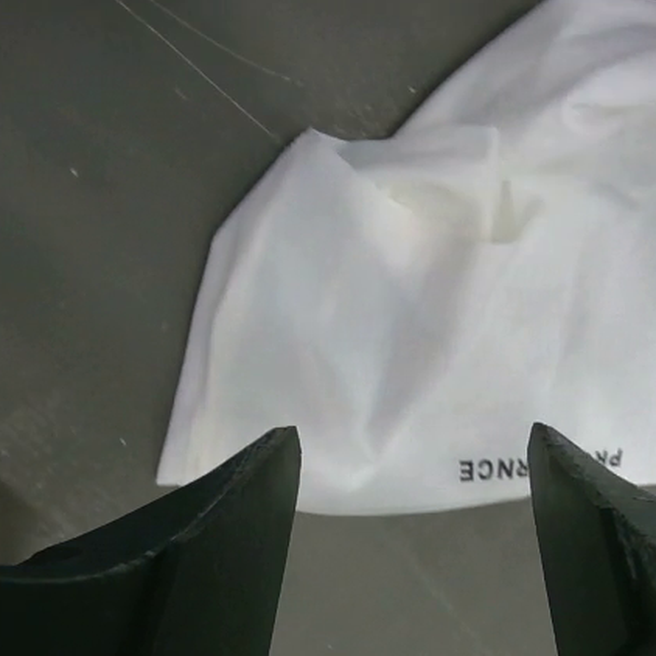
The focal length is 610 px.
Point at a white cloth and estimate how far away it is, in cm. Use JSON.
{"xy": [580, 247], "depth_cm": 23.2}
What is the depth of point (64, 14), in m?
0.158
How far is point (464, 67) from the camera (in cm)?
19.8
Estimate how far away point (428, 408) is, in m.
0.225
